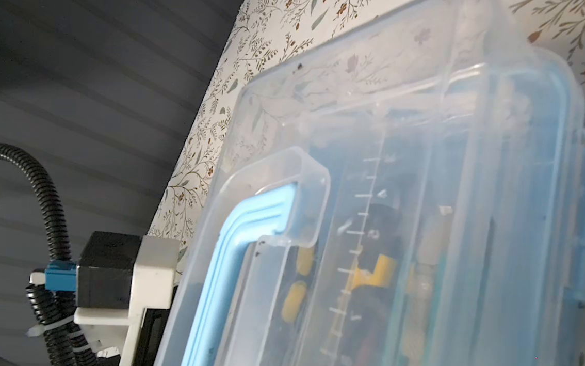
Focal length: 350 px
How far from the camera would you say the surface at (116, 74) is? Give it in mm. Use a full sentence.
Seen from the camera, the surface at (116, 74) lies at a depth of 653 millimeters.
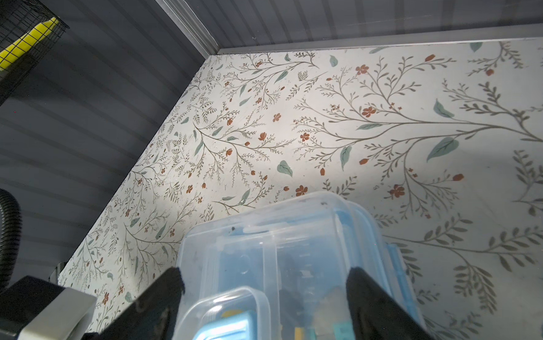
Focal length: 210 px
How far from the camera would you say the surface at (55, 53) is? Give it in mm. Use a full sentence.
Seen from the camera, the surface at (55, 53) lies at a depth of 437 millimeters.
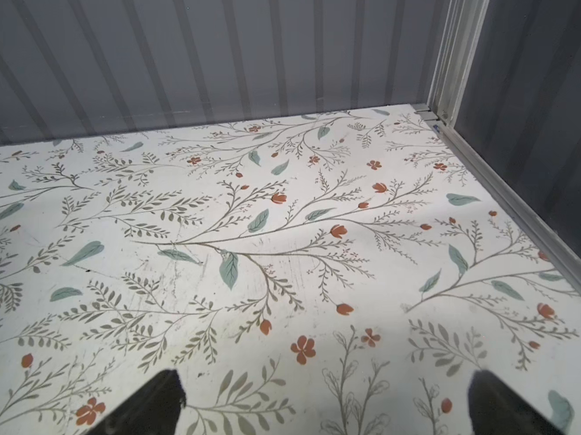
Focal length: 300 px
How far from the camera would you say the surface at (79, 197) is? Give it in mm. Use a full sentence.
Seen from the camera, the surface at (79, 197) lies at a depth of 340 millimeters.
